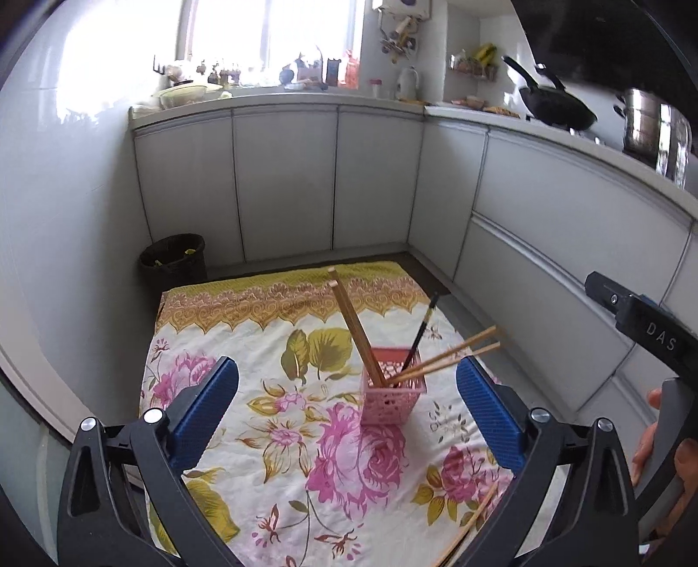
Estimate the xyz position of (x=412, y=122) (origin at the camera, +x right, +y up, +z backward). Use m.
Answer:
(0.275, 0.711, -0.997)

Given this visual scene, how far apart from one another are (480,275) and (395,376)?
28.90 inches

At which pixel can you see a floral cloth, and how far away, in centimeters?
(244, 419), 33.9 centimeters

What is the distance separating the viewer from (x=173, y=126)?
26.97 inches

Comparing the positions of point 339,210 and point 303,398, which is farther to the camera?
point 339,210

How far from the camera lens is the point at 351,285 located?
24.66 inches

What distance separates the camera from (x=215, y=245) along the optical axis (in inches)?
39.98

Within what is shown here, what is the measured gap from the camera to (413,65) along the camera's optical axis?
48.62 inches

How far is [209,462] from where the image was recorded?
272mm

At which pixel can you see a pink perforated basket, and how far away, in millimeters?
[391,395], 305 millimeters

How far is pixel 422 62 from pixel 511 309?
151.7cm

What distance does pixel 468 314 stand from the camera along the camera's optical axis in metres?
1.048

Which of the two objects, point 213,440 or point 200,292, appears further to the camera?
point 200,292

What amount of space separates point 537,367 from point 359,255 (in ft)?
3.101

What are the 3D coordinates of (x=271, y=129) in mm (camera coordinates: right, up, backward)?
(-287, 573, -843)

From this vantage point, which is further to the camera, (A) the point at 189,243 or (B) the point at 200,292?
(A) the point at 189,243

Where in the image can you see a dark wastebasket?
[173,262]

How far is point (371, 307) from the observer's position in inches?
22.43

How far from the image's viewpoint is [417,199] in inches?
47.61

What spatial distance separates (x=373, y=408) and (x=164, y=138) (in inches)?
41.42
